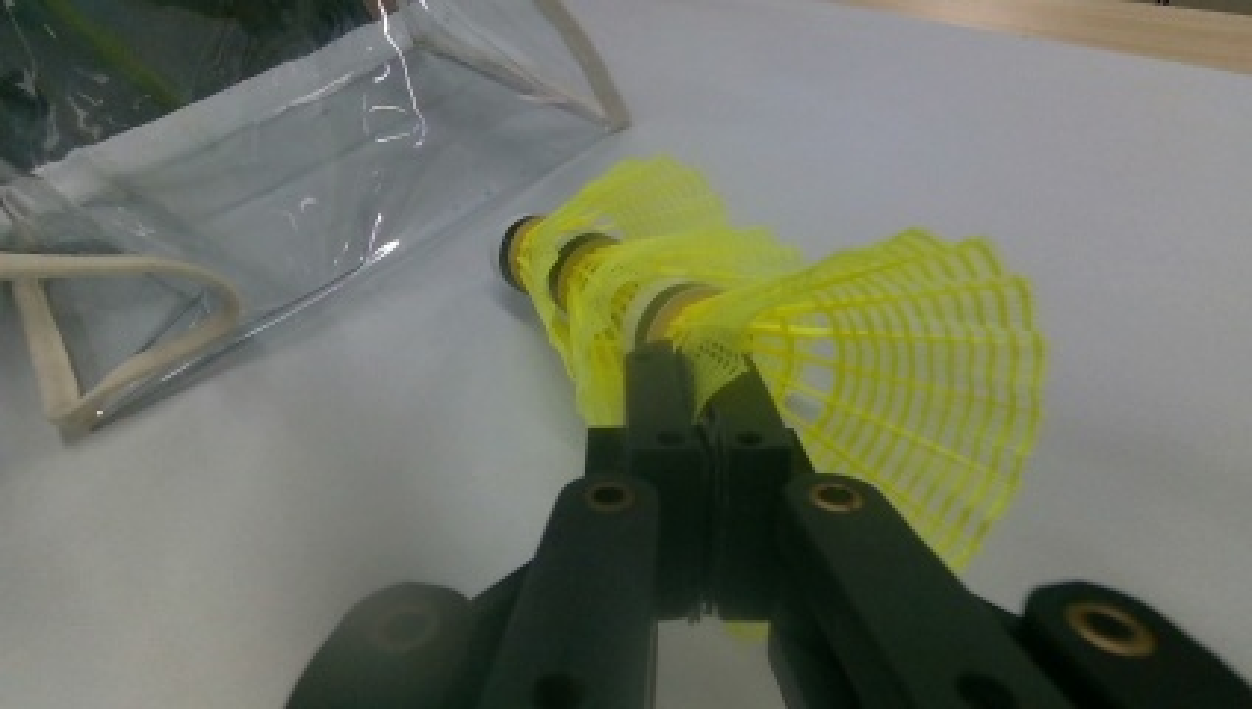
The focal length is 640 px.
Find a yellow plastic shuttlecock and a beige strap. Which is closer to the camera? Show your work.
Yellow plastic shuttlecock: at (890, 338), depth ≈ 14.6 cm
Beige strap: at (72, 406), depth ≈ 21.2 cm
Compare the depths: 14.6 < 21.2
Closer: yellow plastic shuttlecock
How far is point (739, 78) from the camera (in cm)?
30.7
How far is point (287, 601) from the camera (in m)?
0.162
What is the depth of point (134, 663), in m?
0.157
